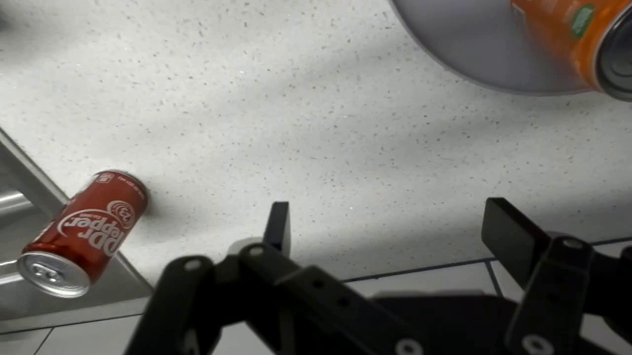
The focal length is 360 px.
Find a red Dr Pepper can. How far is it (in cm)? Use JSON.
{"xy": [64, 259], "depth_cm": 26.9}
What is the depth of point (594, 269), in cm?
10.8
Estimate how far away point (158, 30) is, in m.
0.264
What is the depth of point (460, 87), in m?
0.276
